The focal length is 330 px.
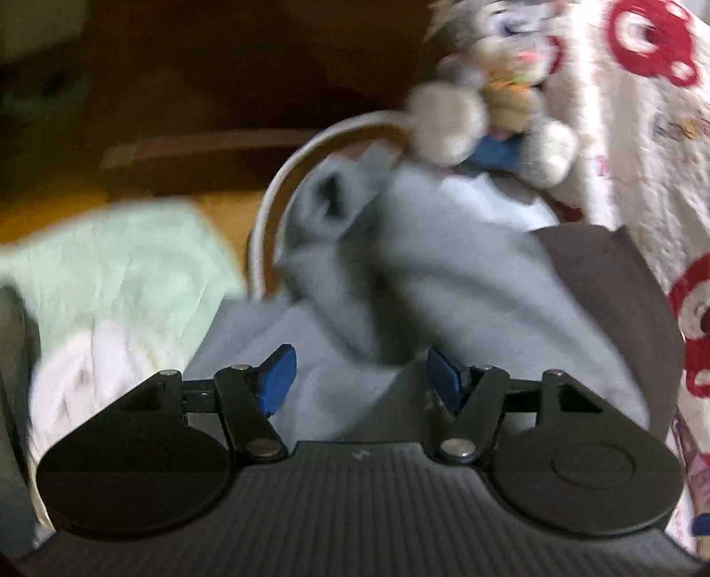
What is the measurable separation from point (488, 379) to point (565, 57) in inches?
25.23

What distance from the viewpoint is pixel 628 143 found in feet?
1.33

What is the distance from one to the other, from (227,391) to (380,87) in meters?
0.32

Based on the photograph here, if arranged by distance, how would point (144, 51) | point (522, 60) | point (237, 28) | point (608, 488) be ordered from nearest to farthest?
point (608, 488), point (144, 51), point (237, 28), point (522, 60)

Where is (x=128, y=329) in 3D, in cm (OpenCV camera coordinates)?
(-14.2, 3.1, 16.7)

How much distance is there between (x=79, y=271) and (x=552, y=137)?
0.59m

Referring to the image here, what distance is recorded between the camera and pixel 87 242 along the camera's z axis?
19.6cm

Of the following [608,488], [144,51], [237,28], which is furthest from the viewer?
[237,28]

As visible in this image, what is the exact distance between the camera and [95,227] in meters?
0.20

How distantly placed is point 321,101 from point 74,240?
0.25m

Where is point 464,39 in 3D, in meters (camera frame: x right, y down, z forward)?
(0.159, -0.362, 0.387)

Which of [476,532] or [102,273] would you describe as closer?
[476,532]

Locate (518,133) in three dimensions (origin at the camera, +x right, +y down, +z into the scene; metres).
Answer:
(0.251, -0.229, 0.446)

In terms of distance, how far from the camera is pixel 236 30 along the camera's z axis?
0.572ft

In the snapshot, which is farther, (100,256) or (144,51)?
(100,256)

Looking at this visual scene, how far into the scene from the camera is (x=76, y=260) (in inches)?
7.51

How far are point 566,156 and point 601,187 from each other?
105mm

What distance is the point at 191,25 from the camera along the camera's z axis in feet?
0.49

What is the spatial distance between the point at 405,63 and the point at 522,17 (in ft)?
0.89

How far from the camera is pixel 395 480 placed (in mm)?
54

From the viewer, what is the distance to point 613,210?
0.46m

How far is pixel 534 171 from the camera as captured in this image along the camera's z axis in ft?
1.51

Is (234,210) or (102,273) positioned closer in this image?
(102,273)
